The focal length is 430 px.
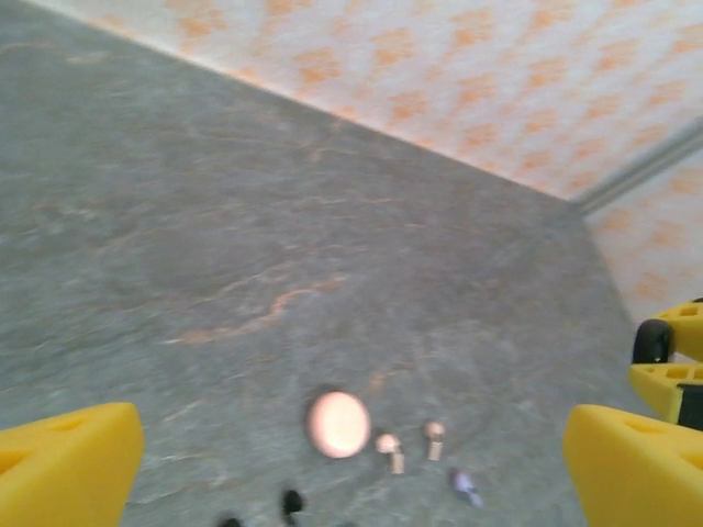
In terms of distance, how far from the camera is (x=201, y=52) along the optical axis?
1.572ft

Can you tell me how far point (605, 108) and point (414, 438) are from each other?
58.6 centimetres

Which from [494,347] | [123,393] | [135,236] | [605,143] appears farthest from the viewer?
[605,143]

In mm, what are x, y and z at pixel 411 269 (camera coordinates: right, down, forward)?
(74, 6, 492)

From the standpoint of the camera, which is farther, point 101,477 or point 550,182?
point 550,182

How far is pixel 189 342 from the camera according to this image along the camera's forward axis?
322mm

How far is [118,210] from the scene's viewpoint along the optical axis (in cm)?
34.2

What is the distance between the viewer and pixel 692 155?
0.728 metres

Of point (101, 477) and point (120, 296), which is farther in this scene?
point (120, 296)

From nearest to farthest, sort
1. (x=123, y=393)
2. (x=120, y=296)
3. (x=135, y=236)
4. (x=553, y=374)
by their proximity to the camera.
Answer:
(x=123, y=393) < (x=120, y=296) < (x=135, y=236) < (x=553, y=374)

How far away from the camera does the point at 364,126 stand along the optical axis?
578 millimetres

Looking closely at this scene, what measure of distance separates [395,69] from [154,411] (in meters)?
0.468

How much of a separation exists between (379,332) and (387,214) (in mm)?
156

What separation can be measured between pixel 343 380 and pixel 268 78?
36.9 cm

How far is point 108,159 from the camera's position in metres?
0.358

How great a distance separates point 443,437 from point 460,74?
1.465 ft

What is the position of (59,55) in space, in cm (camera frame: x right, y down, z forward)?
(-25.6, -18.7, 38.2)

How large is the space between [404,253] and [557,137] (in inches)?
15.42

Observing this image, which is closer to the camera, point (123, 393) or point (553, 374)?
point (123, 393)

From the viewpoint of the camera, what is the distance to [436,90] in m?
0.581

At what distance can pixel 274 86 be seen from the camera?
20.80 inches

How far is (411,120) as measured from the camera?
0.619m

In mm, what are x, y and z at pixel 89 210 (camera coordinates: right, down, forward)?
(-197, -42, 329)
